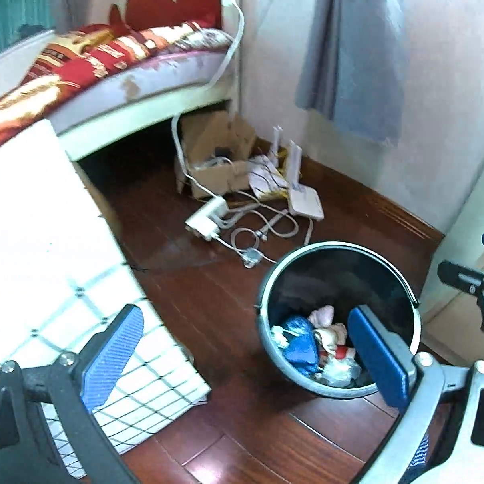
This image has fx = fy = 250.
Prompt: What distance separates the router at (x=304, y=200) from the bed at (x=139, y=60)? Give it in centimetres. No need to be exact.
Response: about 69 centimetres

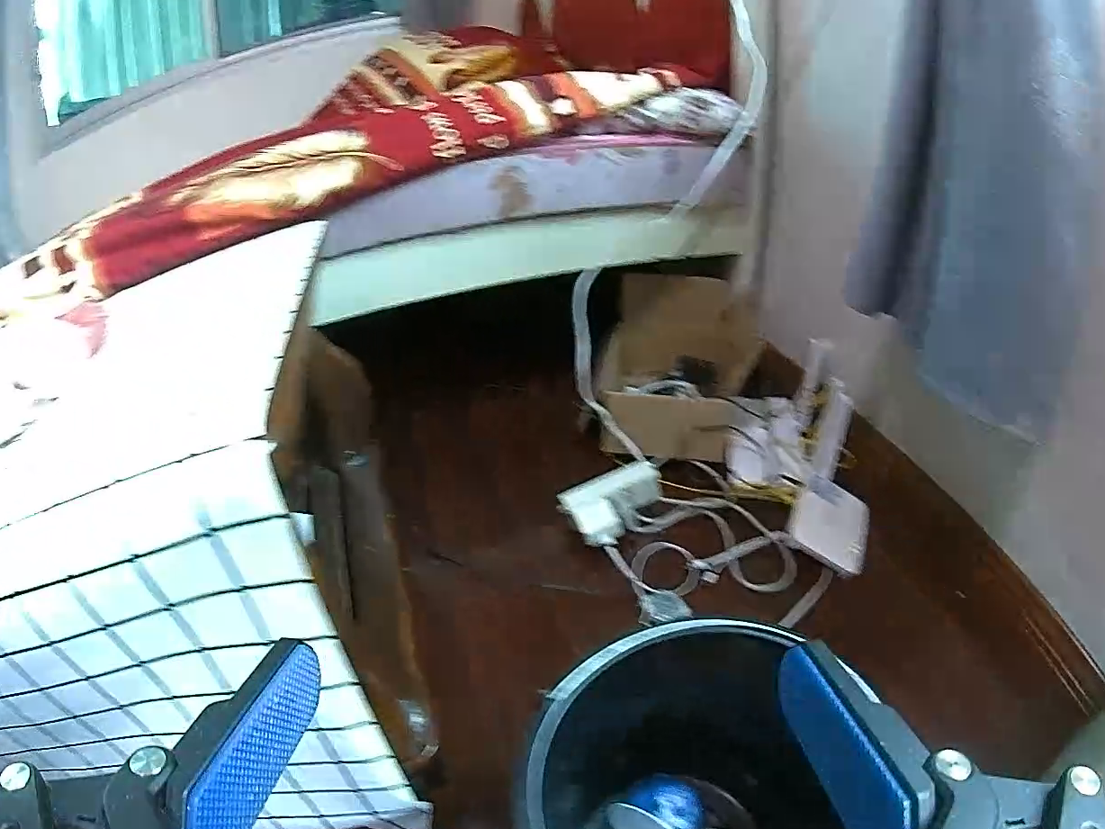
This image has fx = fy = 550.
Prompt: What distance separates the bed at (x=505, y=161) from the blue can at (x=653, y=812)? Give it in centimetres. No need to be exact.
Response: about 80 centimetres

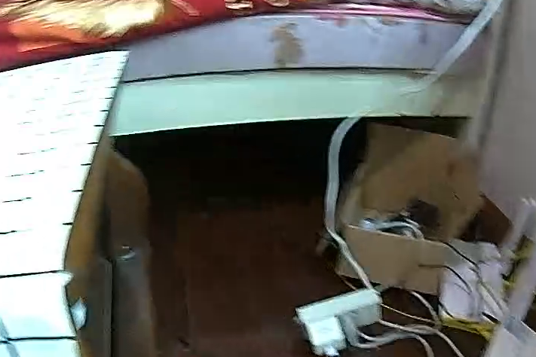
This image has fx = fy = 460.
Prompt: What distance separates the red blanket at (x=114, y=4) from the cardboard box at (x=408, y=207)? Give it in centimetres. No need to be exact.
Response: about 73 centimetres

